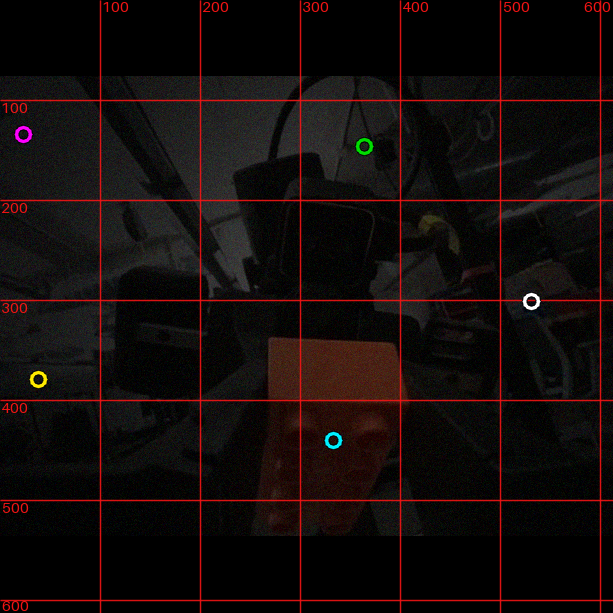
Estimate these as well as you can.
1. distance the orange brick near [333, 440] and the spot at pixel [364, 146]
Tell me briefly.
They're about 4.14 meters apart.
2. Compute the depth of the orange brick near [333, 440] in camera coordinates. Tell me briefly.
The orange brick near [333, 440] sits about 0.10 meters away.
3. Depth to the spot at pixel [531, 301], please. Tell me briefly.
Maybe 3.67 meters.
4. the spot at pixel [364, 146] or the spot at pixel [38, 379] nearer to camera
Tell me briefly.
The nearer one is the spot at pixel [364, 146].
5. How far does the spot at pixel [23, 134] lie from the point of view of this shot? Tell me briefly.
The camera is 2.66 meters from the spot at pixel [23, 134].
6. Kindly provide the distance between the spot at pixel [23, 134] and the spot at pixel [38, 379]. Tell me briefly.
I get 3.00 meters.
